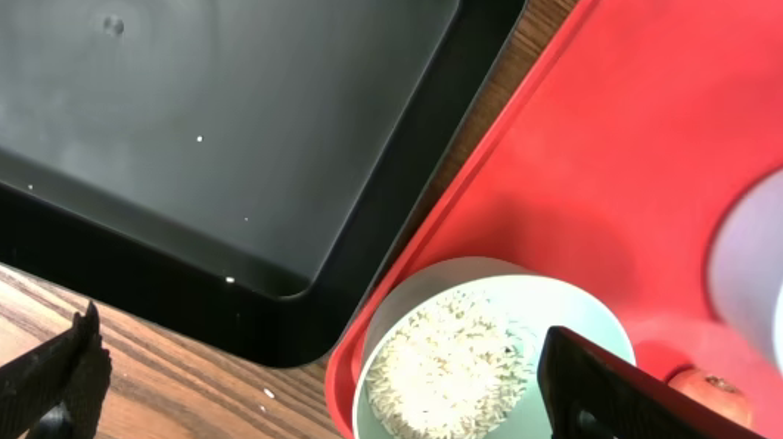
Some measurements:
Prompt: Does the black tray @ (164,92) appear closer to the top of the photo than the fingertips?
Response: Yes.

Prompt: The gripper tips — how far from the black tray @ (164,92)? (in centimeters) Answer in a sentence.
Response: I estimate 14.4 cm.

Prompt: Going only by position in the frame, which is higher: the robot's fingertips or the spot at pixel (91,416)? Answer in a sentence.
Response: The robot's fingertips are higher in the frame.

